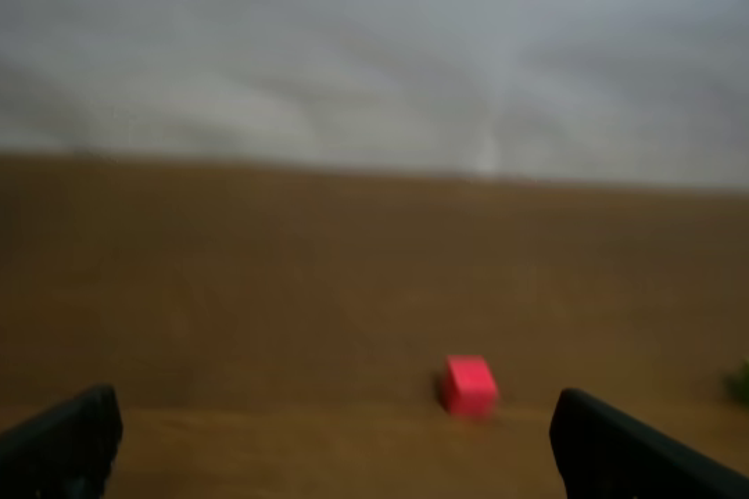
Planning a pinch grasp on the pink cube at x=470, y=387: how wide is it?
roughly 3.3 centimetres
